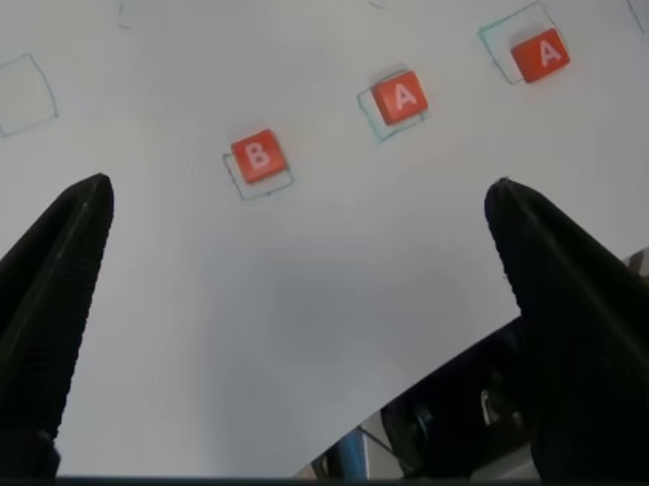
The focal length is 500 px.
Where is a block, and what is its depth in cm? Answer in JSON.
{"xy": [540, 56], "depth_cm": 36.5}
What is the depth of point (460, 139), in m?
0.374
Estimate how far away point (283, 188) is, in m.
0.365
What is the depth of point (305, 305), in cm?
36.4
